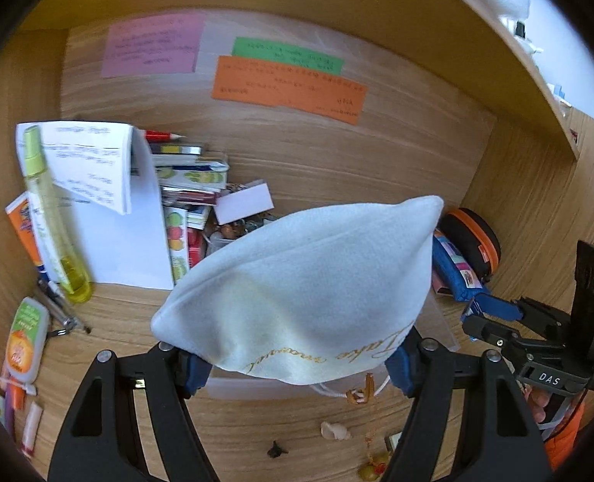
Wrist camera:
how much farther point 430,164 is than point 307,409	7 inches
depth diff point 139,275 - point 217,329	7 inches
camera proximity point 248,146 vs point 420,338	Point 420,338
